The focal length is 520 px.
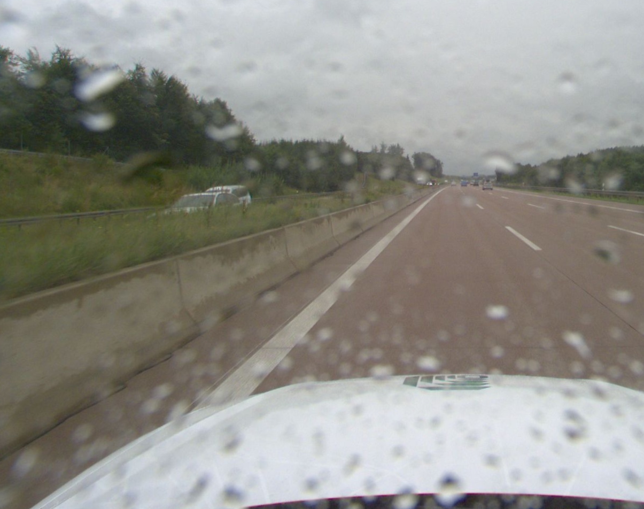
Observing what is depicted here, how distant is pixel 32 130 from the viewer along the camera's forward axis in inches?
2325

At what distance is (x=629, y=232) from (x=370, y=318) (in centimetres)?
1112

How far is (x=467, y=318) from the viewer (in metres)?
5.70

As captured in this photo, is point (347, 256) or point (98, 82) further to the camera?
point (98, 82)

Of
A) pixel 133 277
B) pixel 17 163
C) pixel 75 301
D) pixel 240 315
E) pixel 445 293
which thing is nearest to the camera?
pixel 75 301

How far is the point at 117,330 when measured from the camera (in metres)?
4.85

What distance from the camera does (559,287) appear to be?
6.94m

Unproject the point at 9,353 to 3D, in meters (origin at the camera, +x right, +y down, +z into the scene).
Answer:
(-1.84, 0.56, 3.84)

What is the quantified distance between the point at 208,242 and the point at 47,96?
60.3 metres

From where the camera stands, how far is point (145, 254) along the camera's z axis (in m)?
5.54

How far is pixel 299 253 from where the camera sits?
9811 mm

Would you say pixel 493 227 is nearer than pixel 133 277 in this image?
No

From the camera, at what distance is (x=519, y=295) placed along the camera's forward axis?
21.6 ft

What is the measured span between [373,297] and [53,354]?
3825 millimetres

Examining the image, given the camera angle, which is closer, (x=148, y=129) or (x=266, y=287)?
(x=266, y=287)

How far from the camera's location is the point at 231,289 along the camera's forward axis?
6890mm

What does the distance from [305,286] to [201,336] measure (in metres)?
2.54

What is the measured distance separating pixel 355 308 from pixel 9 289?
3487mm

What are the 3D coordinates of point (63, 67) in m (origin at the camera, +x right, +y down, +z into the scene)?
(-26.22, -19.75, 59.77)

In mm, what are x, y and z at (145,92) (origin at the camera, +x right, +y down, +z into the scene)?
(-20977, -20085, 68412)

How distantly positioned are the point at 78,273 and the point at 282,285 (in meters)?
3.87

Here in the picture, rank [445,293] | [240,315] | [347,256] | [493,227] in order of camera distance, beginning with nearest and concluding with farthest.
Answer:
[240,315] → [445,293] → [347,256] → [493,227]

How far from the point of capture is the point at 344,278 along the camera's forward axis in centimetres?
860
